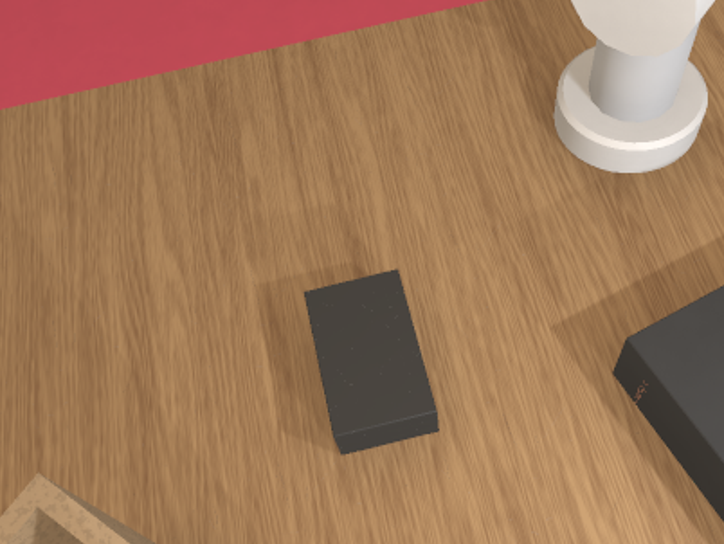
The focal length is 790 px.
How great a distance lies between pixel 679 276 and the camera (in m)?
0.567

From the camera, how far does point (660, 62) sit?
54.8 centimetres

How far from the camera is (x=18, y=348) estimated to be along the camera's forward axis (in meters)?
0.604

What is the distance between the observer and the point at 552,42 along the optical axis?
699 mm

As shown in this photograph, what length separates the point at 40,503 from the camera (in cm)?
35.9

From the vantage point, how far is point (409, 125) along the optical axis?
670mm

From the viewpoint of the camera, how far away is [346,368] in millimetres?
519
